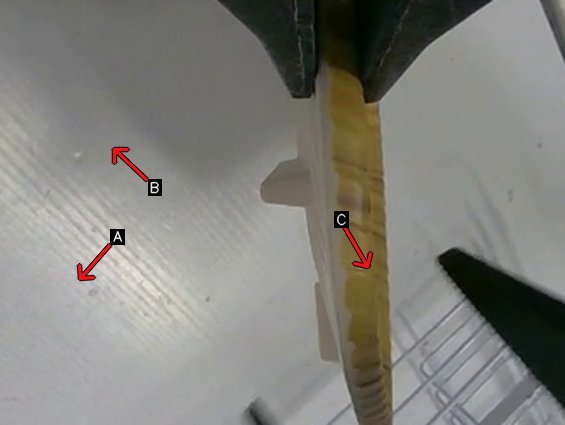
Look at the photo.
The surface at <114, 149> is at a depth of 327 mm.
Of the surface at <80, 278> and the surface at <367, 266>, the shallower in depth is the surface at <367, 266>.
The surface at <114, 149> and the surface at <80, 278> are 68 mm apart.
